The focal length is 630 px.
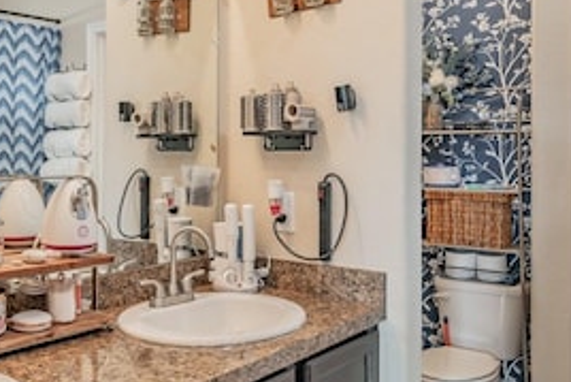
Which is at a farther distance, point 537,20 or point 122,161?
point 537,20

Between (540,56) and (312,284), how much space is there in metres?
1.22

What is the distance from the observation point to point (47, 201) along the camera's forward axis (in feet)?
5.11

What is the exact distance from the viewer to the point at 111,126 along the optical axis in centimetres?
177

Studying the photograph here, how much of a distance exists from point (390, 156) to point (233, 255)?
54 centimetres

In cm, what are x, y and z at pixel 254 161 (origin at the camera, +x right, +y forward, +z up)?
(-11, 211, 10)

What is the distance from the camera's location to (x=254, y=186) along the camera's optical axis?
6.91ft

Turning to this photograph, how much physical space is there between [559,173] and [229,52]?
125 centimetres

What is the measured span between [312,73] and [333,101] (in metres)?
0.12

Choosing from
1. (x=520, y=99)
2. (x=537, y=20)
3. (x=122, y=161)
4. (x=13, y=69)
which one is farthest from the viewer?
(x=520, y=99)

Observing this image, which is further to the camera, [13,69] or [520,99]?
[520,99]

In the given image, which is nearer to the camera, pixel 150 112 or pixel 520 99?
pixel 150 112

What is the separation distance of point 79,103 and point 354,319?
93 centimetres

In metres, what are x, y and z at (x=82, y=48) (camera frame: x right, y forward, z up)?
(-0.56, 1.67, 0.39)

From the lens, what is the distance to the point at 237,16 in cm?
212

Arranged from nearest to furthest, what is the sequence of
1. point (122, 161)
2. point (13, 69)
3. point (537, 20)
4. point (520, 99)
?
point (13, 69)
point (122, 161)
point (537, 20)
point (520, 99)

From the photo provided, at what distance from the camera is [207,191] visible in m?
2.09

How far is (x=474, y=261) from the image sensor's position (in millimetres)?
3170

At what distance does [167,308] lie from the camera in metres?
1.70

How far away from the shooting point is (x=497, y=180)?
127 inches

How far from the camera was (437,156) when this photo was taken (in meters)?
3.35

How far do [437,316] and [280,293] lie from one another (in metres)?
1.65

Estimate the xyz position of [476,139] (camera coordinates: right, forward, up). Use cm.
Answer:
(92, 327, 26)
